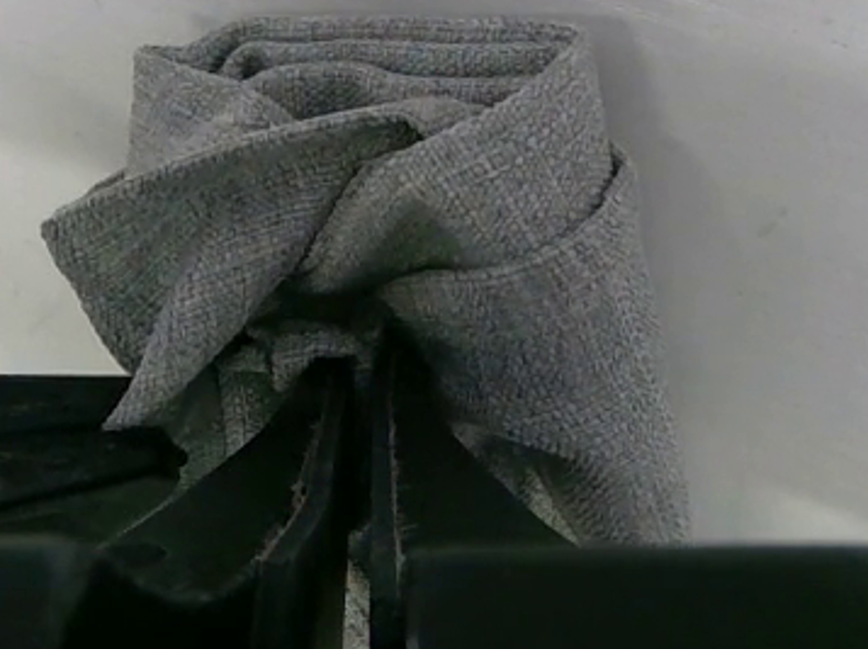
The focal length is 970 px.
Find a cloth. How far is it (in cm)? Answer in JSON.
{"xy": [334, 178], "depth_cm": 12.3}
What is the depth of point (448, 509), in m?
0.084
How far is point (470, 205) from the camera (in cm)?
11.5
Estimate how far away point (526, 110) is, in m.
0.114
